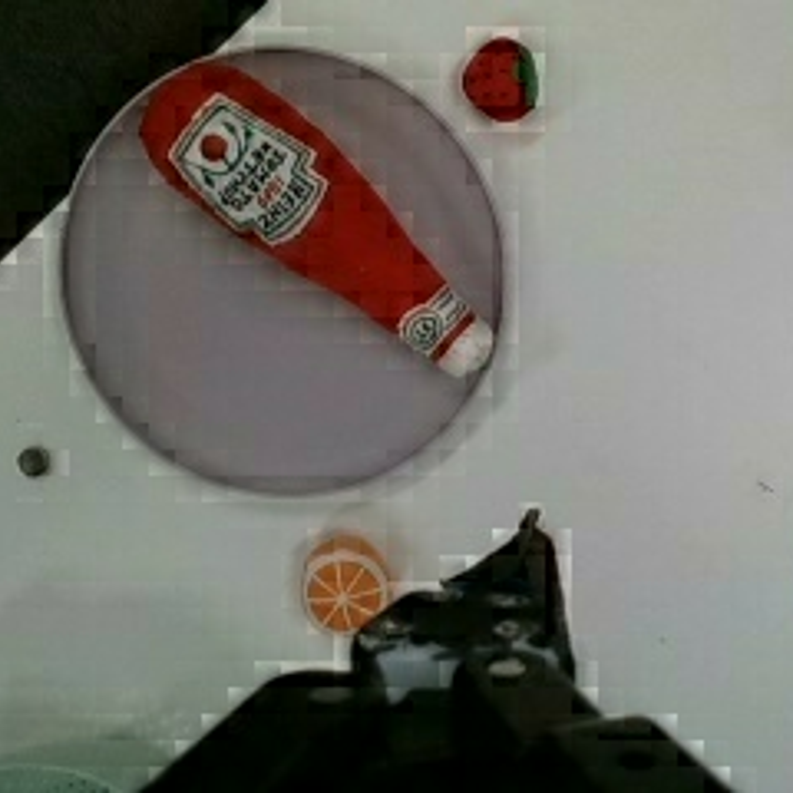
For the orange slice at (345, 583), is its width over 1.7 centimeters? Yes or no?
yes
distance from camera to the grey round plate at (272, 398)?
~49.1 centimeters
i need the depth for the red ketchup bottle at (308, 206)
~45.0 centimeters
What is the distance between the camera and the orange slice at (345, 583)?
~49.3 centimeters
